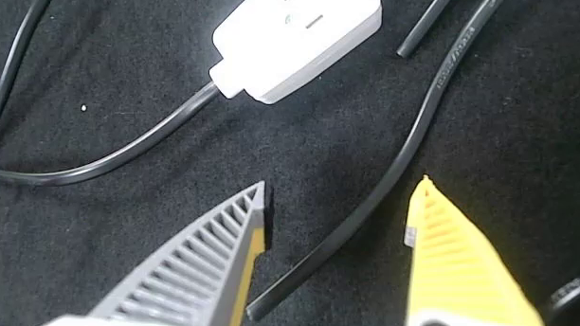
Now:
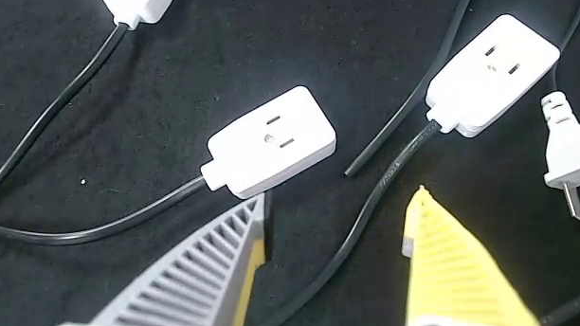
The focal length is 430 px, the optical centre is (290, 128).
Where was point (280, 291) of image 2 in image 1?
[329, 209]
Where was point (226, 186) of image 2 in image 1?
[244, 90]
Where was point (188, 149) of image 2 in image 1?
[194, 51]
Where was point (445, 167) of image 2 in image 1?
[540, 24]
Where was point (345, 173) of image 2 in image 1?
[398, 53]
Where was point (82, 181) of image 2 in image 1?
[83, 107]
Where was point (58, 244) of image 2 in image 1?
[68, 183]
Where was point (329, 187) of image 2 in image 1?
[378, 74]
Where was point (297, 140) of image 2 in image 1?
[327, 16]
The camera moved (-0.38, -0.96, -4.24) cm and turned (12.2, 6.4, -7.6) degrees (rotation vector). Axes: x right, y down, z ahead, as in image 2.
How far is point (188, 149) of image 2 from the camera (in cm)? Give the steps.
Match in image 1: (194, 51)
Lens distortion: small
With the camera's turn undone = (194, 51) rotated by (-12.2, -6.4, 7.6) degrees = (150, 127)
Shift in x = 150 − 188 = -38 px
Pixels from centre = 150 − 290 = -140 px
Depth = (focal length × move right − pixels from centre × move ahead) / shift = (430 × (-0.38) − (-140) × (-4.24)) / (-38) = (-163.4 − 593.6) / (-38) = -757 / (-38) = 19.9 cm
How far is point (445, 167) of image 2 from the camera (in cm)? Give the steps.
Match in image 1: (540, 24)
Lens distortion: small
With the camera's turn undone = (540, 24) rotated by (-12.2, -6.4, 7.6) degrees = (480, 149)
Shift in x = 480 − 445 = 35 px
Pixels from centre = 480 − 290 = 190 px
Depth = (focal length × move right − pixels from centre × move ahead) / shift = (430 × (-0.38) − 190 × (-4.24)) / 35 = (-163.4 − (-805.6)) / 35 = 642.2 / 35 = 18.3 cm
